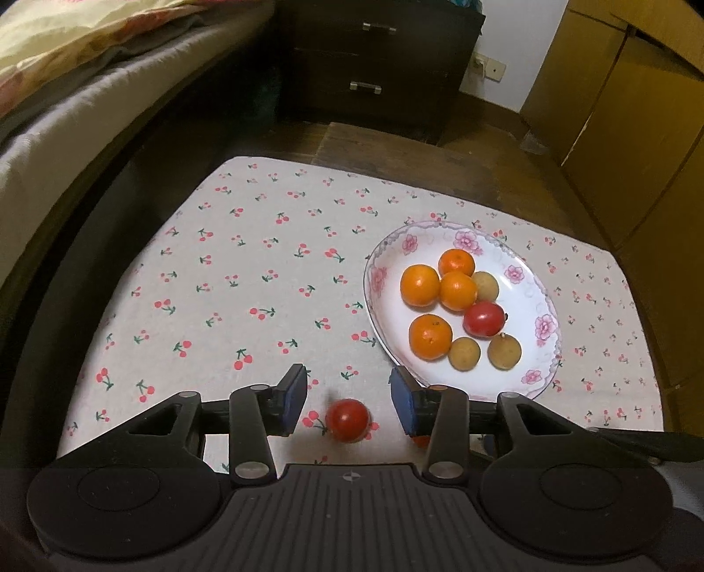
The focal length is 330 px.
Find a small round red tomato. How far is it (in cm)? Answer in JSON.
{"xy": [346, 419], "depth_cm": 20.1}
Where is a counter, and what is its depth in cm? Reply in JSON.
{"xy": [247, 282], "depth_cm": 27.0}
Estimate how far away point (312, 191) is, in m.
0.355
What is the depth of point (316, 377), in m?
0.235
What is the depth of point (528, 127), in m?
1.145
